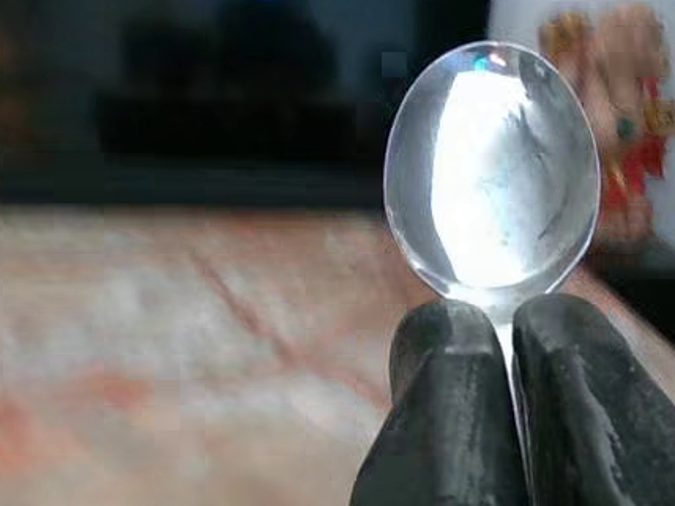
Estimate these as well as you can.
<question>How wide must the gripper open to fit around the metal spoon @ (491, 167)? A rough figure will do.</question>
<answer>roughly 43 millimetres</answer>
